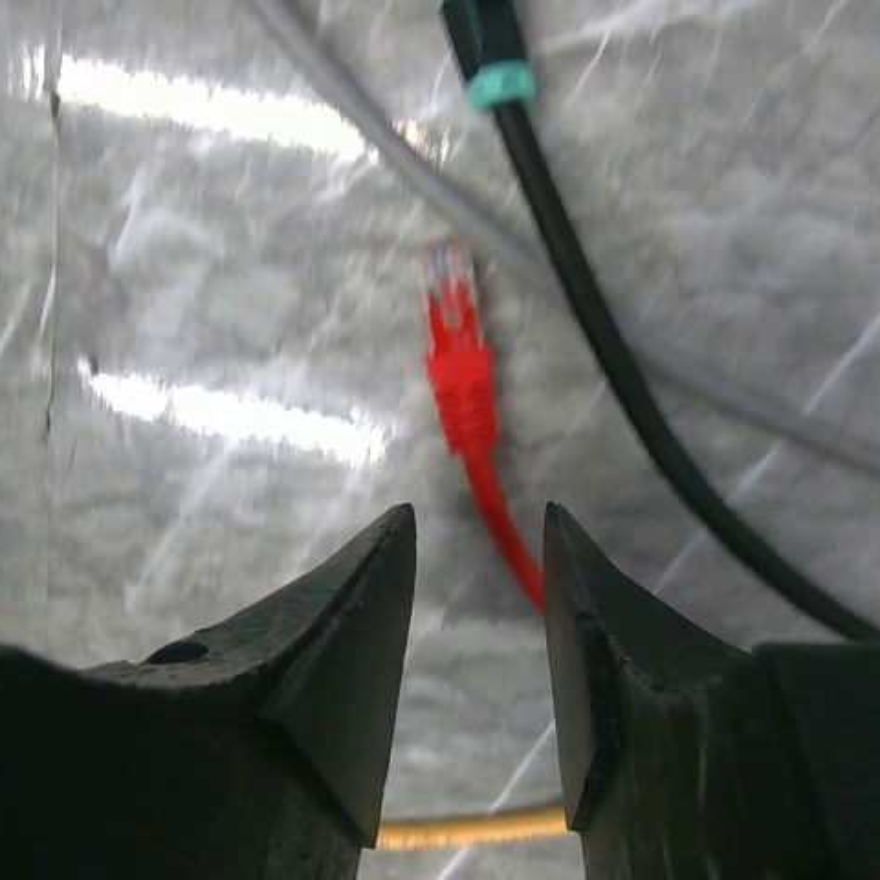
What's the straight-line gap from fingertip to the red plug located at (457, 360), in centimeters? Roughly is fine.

3 centimeters

